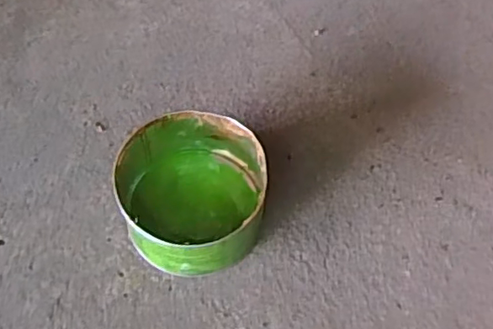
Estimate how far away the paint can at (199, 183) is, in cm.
42.4
